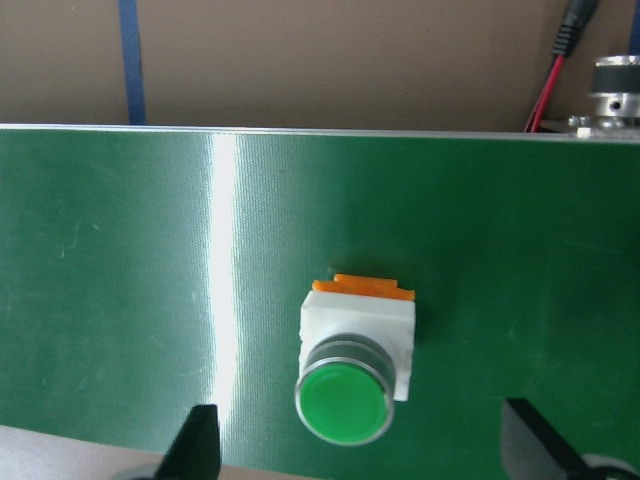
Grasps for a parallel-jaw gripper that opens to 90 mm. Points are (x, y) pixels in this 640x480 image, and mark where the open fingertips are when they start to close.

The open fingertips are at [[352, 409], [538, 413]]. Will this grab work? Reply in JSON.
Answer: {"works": false, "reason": "finger_hits_object"}

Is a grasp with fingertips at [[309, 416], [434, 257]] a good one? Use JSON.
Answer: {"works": true}

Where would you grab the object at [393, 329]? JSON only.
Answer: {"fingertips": [[277, 332], [446, 352]]}

